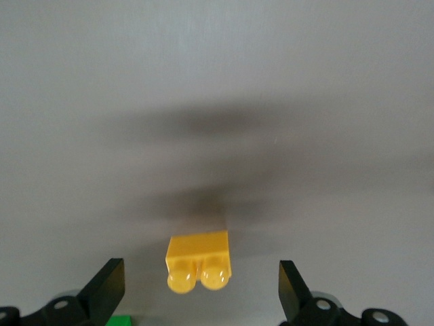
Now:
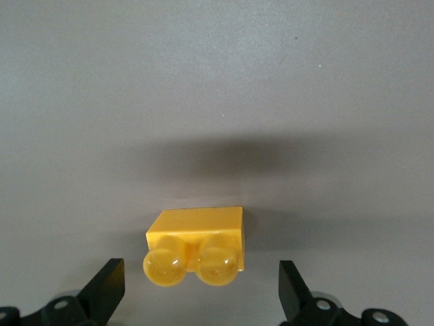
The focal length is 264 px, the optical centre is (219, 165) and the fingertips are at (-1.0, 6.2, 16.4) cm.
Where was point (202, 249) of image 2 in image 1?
[205, 267]
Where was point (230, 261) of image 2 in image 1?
[223, 273]
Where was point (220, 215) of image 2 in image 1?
[212, 240]
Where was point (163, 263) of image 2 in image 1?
[180, 278]
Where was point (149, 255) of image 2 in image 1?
[171, 274]
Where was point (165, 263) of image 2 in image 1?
[182, 278]
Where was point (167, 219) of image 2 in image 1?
[177, 244]
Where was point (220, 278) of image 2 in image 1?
[218, 283]
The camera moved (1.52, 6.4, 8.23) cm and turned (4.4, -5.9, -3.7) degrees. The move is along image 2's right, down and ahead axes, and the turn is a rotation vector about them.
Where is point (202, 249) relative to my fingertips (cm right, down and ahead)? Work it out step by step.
Match in image 1: (205, 267)
Lens distortion: small
Corrected for the turn = (205, 267) rotated by (-4.4, 5.9, 3.7) degrees = (225, 291)
Shift in y = 291 - 249 = 42 px
Pixels from centre = 291 - 165 = 126 px
Depth = (focal length × move down - pixels from centre × move ahead) / shift = (264 × 6.4 - 126 × 8.23) / 42 = (1689.6 - 1036.98) / 42 = 652.62 / 42 = 15.5 cm
Right of the camera = (x - centre x) × depth / focal length = (202 - 219) × 15.5 / 264 = -1.0 cm
Down from the camera = (y - centre y) × depth / focal length = (249 - 165) × 15.5 / 264 = 4.9 cm
Offset = (right, down, depth) - fingertips = (-1.0, 4.9, 15.5) - (-1.0, 6.2, 16.4) = (0.0, -1.3, -0.9) cm
Between the fingers? maybe
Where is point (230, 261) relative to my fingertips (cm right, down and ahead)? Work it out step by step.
Match in image 1: (223, 273)
Lens distortion: small
Corrected for the turn = (223, 273) rotated by (-4.4, 5.9, 3.7) degrees = (243, 299)
Shift in y = 299 - 261 = 38 px
Pixels from centre = 299 - 165 = 134 px
Depth = (focal length × move down - pixels from centre × move ahead) / shift = (264 × 6.4 - 134 × 8.23) / 38 = (1689.6 - 1102.82) / 38 = 586.78 / 38 = 15.4 cm
Right of the camera = (x - centre x) × depth / focal length = (230 - 219) × 15.4 / 264 = 0.6 cm
Down from the camera = (y - centre y) × depth / focal length = (261 - 165) × 15.4 / 264 = 5.6 cm
Offset = (right, down, depth) - fingertips = (0.6, 5.6, 15.4) - (-1.0, 6.2, 16.4) = (1.6, -0.6, -1.0) cm
Between the fingers? yes
